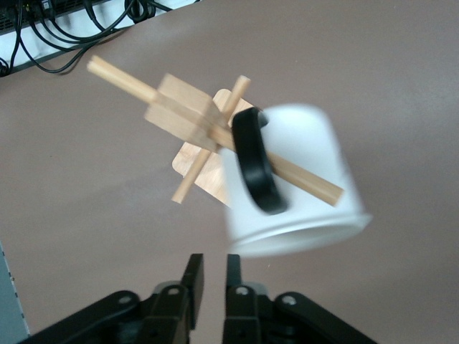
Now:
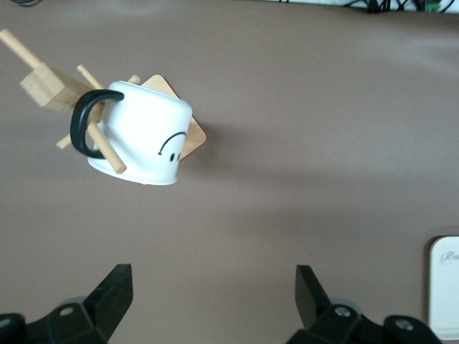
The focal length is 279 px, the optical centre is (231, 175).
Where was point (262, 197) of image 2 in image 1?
[390, 185]
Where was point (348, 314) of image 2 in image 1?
on the gripper
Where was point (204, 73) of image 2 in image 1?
[272, 68]
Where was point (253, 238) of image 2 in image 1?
[397, 237]
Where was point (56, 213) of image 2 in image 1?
[161, 279]
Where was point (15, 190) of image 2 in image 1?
[113, 268]
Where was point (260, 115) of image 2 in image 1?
[353, 90]
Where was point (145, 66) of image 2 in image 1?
[205, 85]
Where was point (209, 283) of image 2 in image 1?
[362, 308]
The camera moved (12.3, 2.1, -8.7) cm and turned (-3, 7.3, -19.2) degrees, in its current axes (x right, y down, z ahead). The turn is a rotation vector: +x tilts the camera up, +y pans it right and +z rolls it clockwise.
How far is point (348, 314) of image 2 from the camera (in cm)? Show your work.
Same point in image 1: it moves with the camera, so can't triangulate
Depth: about 10.2 cm
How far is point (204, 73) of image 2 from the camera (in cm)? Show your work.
Same point in image 1: (272, 68)
Lens distortion: small
Without the rotation = (272, 68) rotated by (3, -7.3, 19.2) degrees = (273, 67)
Parallax in x = 273 - 204 = 69 px
Pixels from centre = 273 - 231 = 42 px
Depth = (focal length * move right - pixels from centre * move ahead) / parallax = (279 * 12.3 - 42 * (-8.7)) / 69 = (3431.7 - (-365.4)) / 69 = 3797.1 / 69 = 55.0 cm
